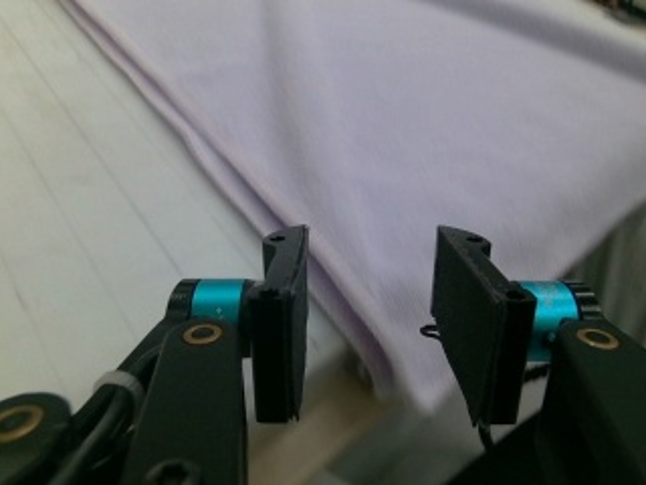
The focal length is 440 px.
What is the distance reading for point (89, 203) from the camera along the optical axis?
0.486 feet

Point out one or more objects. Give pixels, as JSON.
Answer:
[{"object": "towel", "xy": [426, 122]}]

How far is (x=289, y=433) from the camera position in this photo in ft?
0.381

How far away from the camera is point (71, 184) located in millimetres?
152

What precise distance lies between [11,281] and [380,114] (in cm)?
16.8

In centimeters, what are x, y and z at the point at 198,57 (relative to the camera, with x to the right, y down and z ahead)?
(-6.2, -9.3, 22.1)

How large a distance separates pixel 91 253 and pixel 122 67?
0.110m

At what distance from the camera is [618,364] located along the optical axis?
0.202ft

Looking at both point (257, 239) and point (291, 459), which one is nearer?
point (291, 459)

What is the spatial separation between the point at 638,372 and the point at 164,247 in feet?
0.416

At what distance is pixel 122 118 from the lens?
0.180 metres

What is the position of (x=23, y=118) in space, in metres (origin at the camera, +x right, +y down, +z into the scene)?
(-0.115, -0.048, 0.169)

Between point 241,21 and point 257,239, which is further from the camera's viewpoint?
point 241,21

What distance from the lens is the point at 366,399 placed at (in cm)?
11.1

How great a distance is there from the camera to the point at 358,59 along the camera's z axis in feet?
0.827

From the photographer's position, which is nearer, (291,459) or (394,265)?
(291,459)

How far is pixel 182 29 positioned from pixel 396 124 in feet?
0.418

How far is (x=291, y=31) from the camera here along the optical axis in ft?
0.851
